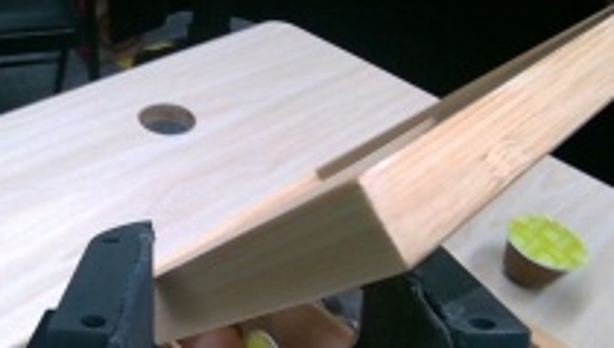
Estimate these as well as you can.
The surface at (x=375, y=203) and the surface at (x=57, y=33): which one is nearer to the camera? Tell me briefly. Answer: The closer one is the surface at (x=375, y=203).
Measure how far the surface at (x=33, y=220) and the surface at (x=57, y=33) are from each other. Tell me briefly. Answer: 79.2 centimeters
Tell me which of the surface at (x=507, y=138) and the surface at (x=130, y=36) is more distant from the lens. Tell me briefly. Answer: That would be the surface at (x=130, y=36).
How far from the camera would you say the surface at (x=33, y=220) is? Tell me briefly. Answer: 41.6 centimeters or so.
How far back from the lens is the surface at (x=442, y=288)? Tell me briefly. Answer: Around 8.6 centimeters.
